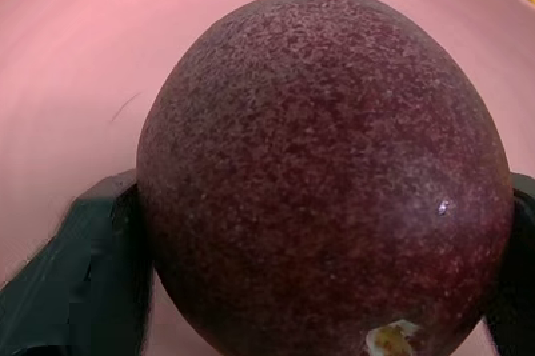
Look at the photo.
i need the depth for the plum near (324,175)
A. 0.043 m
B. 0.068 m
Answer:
B.
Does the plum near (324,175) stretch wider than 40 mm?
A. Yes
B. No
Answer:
A.
